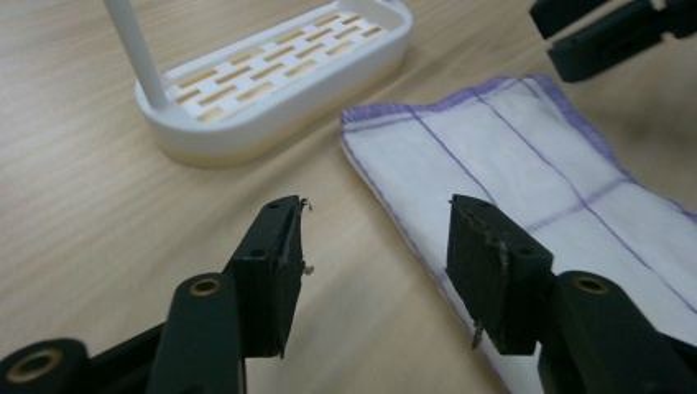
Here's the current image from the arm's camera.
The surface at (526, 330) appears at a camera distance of 2.9 in.
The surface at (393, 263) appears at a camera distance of 5.8 in.
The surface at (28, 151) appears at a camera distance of 6.4 in.
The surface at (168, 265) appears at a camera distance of 5.4 in.
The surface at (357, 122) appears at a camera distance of 7.2 in.
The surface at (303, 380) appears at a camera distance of 4.7 in.
